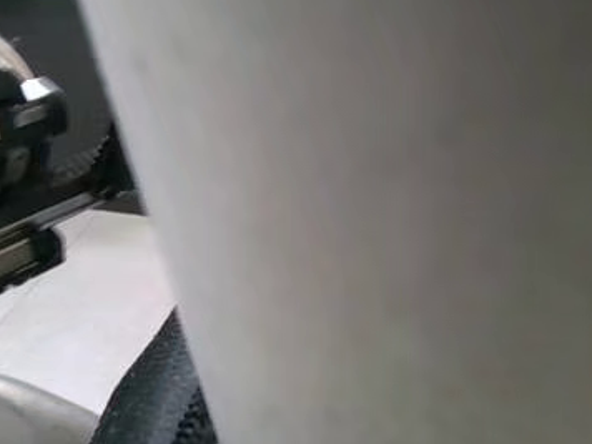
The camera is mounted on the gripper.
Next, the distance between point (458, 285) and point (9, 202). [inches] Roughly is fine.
6 in.
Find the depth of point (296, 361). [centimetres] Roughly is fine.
6 cm.
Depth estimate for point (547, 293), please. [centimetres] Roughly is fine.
5 cm.
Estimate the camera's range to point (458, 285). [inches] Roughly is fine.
2 in.
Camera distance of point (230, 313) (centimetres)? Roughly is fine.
6 cm.
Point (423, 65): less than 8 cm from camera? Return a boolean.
True
